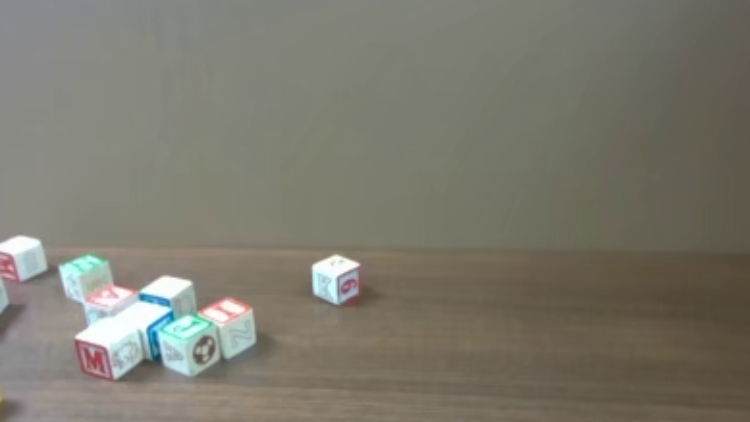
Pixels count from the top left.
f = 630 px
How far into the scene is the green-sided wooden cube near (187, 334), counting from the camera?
Approximately 42.9 centimeters.
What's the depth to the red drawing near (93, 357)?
Approximately 42.8 centimeters.
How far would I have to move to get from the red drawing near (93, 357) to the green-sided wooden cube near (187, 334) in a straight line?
Approximately 6.7 centimeters.
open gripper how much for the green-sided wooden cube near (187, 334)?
Approximately 4.3 centimeters.
